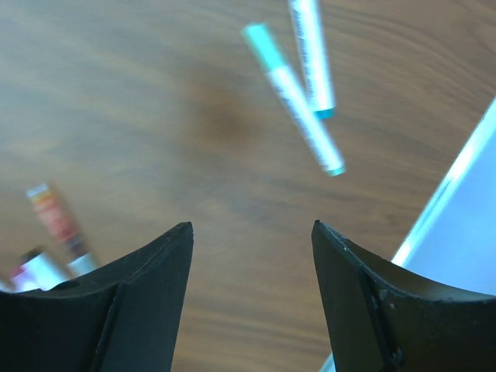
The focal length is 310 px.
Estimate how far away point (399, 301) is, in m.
0.060
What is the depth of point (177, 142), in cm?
21.7
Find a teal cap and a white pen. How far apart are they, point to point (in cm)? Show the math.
Teal cap: pixel (259, 39), depth ~ 19.6 cm
White pen: pixel (280, 73), depth ~ 20.3 cm
Gap in the image plane ~ 2.4 cm
Depth gap = 20.3 - 19.6 = 0.7 cm
Total distance = sqrt(gap in the image plane**2 + depth gap**2) = sqrt(2.4**2 + 0.7**2) = 2.5 cm
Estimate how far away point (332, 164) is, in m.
0.232
